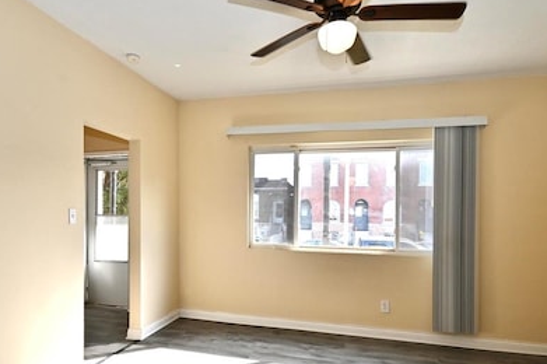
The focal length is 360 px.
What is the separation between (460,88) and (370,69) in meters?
0.97

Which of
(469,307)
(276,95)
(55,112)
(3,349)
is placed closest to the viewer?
(3,349)

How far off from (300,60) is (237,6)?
1002 millimetres

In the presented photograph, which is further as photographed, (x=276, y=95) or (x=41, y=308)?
(x=276, y=95)

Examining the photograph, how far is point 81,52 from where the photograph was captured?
2732 millimetres

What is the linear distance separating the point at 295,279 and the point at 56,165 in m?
2.60

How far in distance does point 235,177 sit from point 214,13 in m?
1.97

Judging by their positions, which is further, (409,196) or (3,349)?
(409,196)

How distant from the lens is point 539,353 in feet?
11.2

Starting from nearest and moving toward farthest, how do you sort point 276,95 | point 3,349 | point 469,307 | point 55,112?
point 3,349
point 55,112
point 469,307
point 276,95

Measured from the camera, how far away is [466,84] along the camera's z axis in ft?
12.4

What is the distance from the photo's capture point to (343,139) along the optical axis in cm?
390

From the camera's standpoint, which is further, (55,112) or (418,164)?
(418,164)

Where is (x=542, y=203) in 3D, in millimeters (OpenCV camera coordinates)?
(2434, 225, 3557)

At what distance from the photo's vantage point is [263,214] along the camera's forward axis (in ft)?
13.5

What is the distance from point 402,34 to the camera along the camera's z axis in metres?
2.88

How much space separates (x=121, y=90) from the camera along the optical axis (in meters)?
3.20

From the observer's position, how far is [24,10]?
224 cm

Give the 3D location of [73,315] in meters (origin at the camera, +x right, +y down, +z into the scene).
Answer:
(-1.56, 1.04, 2.55)

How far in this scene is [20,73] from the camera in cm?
218

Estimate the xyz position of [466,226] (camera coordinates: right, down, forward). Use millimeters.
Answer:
(1791, 437, 3558)

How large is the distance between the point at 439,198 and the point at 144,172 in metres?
2.91

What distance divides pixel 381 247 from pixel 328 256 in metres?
0.55
